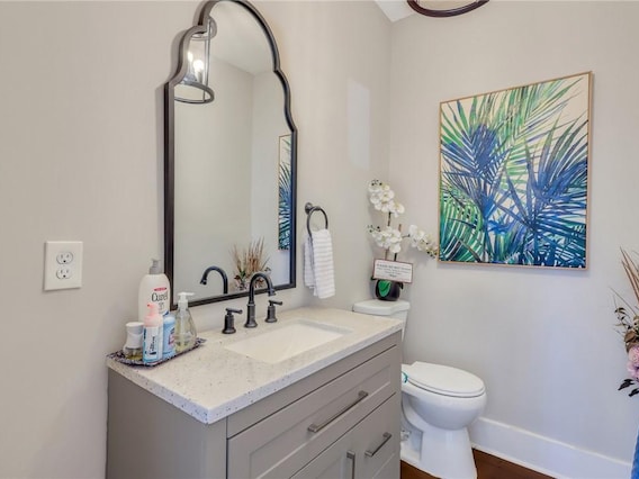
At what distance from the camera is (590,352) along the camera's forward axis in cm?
170

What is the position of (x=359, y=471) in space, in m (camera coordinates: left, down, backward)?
(-0.13, 0.77, -1.17)

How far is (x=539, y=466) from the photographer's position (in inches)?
71.0

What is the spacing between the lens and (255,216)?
4.77 ft

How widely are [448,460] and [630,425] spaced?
33.7 inches

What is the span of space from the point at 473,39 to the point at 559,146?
814 mm

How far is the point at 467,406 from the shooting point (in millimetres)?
1609

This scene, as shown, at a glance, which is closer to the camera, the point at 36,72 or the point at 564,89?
the point at 36,72

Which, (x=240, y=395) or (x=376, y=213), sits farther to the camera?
(x=376, y=213)

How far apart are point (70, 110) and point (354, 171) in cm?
139

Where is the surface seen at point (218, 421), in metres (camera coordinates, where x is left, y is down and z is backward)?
(0.21, 0.38, -0.73)

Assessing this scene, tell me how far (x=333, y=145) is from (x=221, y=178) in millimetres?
749

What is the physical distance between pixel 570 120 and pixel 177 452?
2.12 metres

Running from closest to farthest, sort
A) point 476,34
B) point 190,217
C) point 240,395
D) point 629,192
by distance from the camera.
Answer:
point 240,395
point 190,217
point 629,192
point 476,34

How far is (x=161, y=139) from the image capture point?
3.66 ft

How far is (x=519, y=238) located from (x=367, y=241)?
0.83m

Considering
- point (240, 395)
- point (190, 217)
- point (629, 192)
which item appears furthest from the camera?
point (629, 192)

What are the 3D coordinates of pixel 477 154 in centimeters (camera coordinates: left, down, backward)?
(-90, -49, -199)

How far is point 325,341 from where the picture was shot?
135 cm

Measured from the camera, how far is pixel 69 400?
37.3 inches

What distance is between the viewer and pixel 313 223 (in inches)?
68.6

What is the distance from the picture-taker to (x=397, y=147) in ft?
7.55

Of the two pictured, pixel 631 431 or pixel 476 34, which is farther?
pixel 476 34
